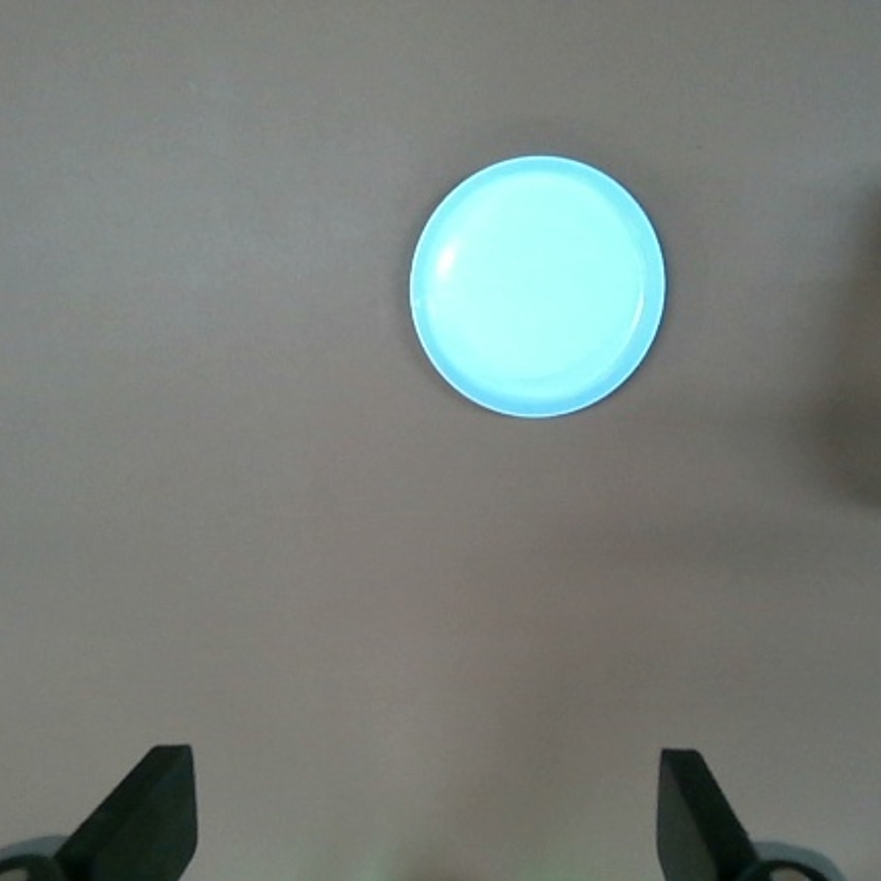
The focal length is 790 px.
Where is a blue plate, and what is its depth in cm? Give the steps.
Location: (538, 283)
Opposite edges: (537, 157), (537, 417)
Span in the image = 417 − 157 = 260 px
Actual span ≈ 18.5 cm
Distance = focal length × actual span ÷ span in the image = 790 × 18.5 ÷ 260 = 56.2 cm
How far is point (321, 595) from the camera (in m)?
0.656
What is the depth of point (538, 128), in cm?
56.4
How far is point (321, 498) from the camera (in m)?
0.636
